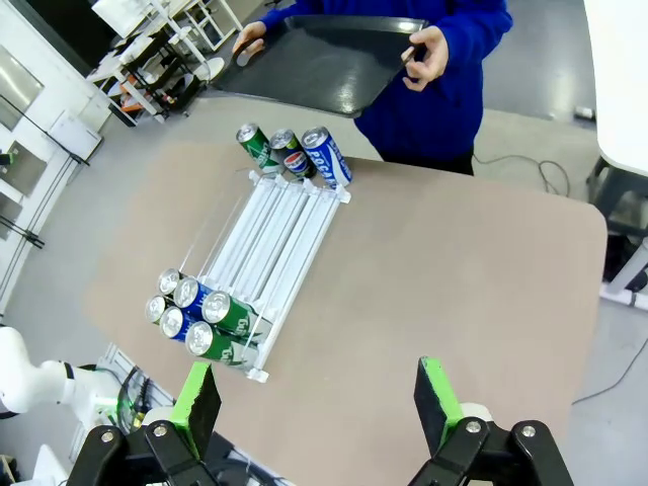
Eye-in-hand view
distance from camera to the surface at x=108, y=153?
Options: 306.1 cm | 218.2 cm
306.1 cm
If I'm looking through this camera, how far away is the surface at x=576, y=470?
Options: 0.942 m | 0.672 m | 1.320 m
0.942 m
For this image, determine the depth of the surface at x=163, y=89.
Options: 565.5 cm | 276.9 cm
276.9 cm
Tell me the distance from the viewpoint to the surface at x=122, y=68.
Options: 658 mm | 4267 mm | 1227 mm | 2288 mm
2288 mm
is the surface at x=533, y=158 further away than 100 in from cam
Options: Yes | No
No
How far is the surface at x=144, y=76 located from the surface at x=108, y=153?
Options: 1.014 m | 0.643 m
1.014 m
